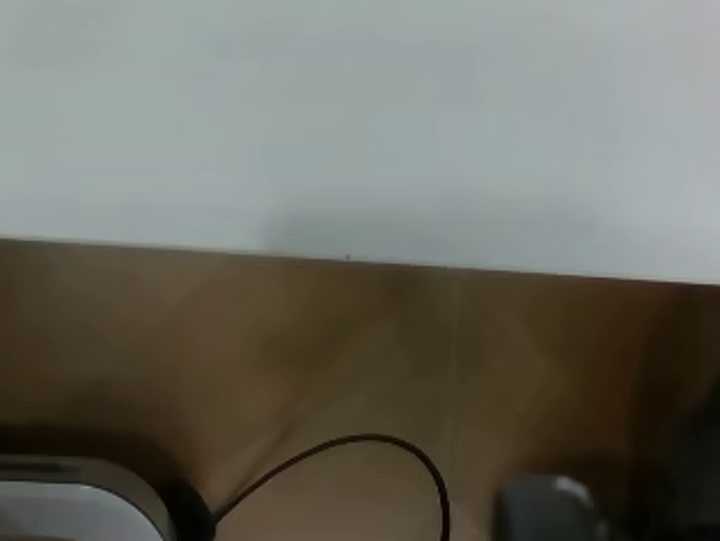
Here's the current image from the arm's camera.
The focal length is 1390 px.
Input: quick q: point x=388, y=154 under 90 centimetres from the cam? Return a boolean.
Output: true
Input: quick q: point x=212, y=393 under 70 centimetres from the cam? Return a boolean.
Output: false
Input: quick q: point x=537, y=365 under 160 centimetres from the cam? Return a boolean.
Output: true
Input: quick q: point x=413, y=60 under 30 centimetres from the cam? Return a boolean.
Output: false
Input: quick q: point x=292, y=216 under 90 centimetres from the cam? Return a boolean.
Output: true
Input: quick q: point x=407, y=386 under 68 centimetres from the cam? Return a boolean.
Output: false
